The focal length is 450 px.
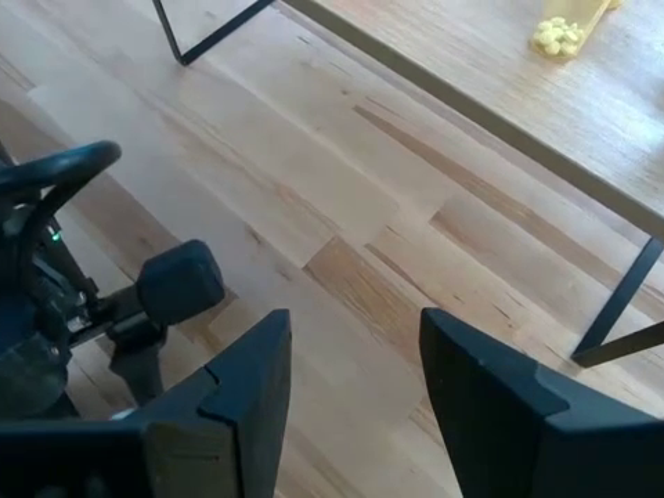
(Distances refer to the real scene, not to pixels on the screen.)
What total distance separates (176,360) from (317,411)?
99 mm

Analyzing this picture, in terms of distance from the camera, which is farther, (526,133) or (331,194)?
(331,194)

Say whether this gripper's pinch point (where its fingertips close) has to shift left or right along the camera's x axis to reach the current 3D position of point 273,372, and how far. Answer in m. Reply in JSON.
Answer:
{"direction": "left", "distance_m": 0.018}

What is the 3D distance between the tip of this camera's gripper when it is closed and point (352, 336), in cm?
19.6

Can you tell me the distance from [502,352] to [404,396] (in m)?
0.218

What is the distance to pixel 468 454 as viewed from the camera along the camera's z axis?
0.081 m

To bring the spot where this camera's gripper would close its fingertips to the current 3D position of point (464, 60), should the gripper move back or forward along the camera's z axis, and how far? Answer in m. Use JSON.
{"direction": "forward", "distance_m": 0.098}

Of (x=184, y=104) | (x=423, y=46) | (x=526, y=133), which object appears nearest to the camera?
(x=526, y=133)

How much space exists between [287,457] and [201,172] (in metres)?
0.220

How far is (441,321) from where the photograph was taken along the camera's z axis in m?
0.097

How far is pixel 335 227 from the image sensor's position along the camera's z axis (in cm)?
33.5

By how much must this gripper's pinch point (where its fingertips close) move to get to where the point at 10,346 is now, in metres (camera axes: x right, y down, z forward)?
(-0.124, 0.017, 0.048)

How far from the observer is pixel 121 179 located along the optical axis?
0.352 m

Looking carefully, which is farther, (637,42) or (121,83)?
(121,83)

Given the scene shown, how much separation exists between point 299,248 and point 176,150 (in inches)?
5.37

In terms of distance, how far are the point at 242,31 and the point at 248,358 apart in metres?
0.417

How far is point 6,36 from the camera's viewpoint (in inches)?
16.42

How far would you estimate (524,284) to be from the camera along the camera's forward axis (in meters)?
0.318

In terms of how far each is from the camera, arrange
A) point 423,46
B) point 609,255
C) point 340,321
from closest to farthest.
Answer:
1. point 423,46
2. point 340,321
3. point 609,255

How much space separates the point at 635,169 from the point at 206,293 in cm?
21.2

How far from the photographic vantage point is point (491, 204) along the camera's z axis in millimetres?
345

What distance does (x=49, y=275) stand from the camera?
0.613 ft

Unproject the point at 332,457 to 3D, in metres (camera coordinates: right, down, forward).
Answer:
(0.000, 0.126, 0.270)

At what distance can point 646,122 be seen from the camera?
19.2 centimetres

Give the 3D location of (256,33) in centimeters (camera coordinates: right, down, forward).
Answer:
(-7.1, -20.3, 41.9)

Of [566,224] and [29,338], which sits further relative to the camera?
[566,224]

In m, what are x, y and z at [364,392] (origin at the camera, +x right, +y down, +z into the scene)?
(0.021, 0.091, 0.286)
